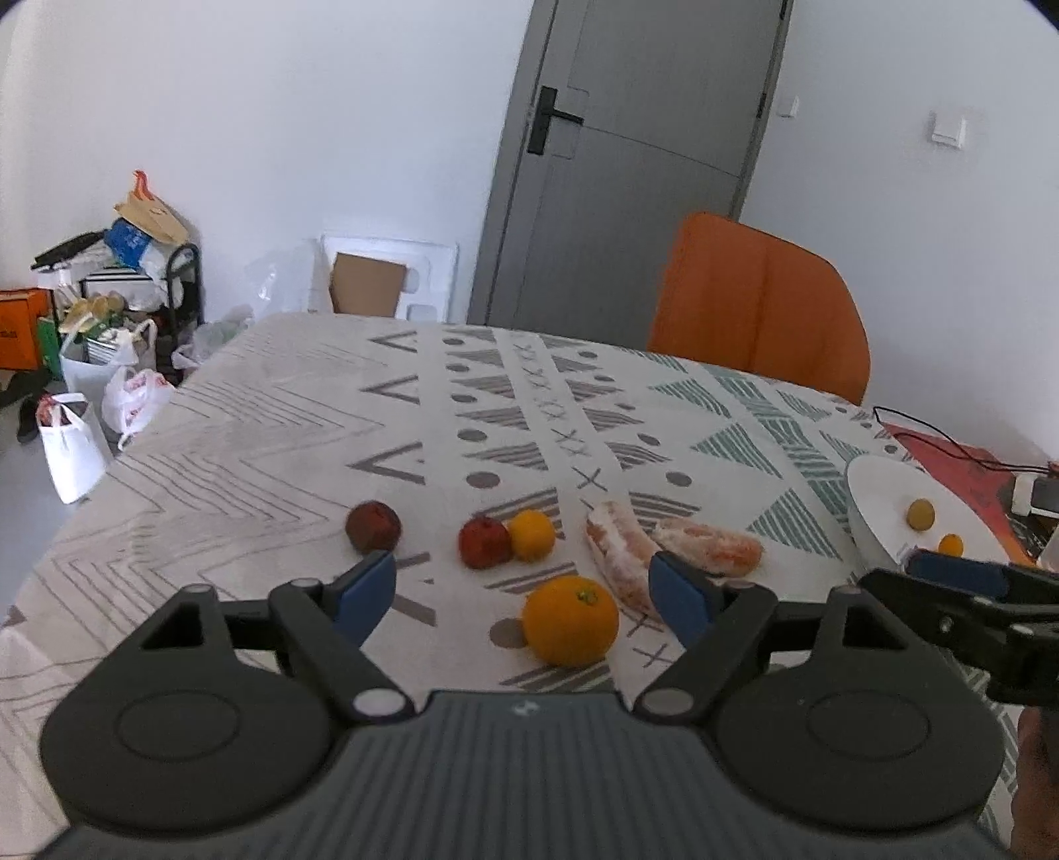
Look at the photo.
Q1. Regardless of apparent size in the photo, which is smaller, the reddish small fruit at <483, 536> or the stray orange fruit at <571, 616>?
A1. the reddish small fruit

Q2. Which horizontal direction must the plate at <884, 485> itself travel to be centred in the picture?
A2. left

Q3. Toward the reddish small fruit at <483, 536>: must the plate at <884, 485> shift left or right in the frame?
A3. left

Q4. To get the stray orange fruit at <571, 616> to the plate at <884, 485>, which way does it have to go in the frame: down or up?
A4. up

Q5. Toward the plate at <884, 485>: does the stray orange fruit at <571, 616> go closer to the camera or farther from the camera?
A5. farther

